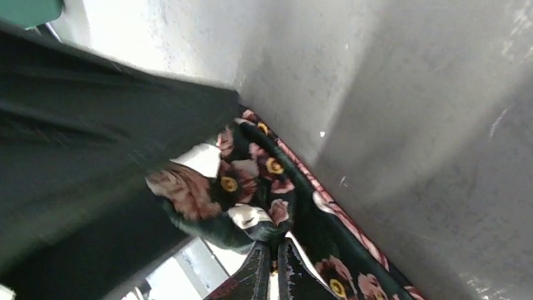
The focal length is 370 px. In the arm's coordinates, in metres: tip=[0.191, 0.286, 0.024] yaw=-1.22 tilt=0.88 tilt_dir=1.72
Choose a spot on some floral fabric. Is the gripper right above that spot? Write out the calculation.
Floral fabric: at (224, 196)
Spot straight below the gripper: (301, 229)
Gap right in the picture ≈ -0.017 m
Gap up in the picture ≈ 0.021 m
Picture right, in the arm's axes = (cos(yaw), sin(yaw)) = (cos(-1.22), sin(-1.22)) = (0.344, -0.939)
Picture up, in the arm's axes = (-sin(yaw), cos(yaw)) = (0.939, 0.344)
Move = gap right × picture right + gap up × picture up = -0.017 × (0.344, -0.939) + 0.021 × (0.939, 0.344) = (0.014, 0.023) m
Goal = tip + move = (0.191, 0.286) + (0.014, 0.023) = (0.205, 0.309) m
Distance to move = √(0.014² + 0.023²) = 0.027 m
Lined up (within 0.02 m)? 0.027 ≥ 0.02, so no
